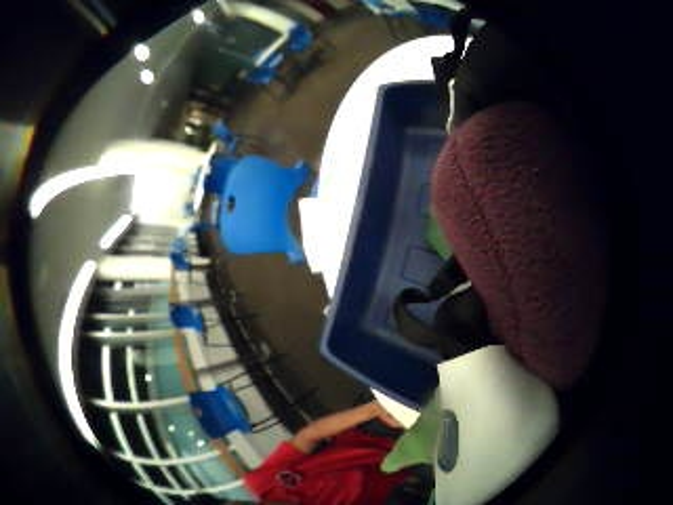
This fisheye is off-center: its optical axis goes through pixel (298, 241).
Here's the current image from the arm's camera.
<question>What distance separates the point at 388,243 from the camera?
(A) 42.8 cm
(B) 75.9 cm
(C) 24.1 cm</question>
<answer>C</answer>
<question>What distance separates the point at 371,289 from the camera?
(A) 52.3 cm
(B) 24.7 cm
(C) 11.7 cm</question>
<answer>B</answer>
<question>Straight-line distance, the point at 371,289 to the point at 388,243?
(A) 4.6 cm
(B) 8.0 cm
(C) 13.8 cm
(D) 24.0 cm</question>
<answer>B</answer>
